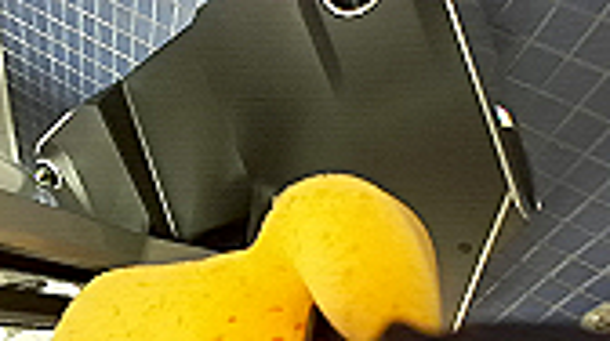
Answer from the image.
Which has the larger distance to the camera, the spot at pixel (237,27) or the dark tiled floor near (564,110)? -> dark tiled floor near (564,110)
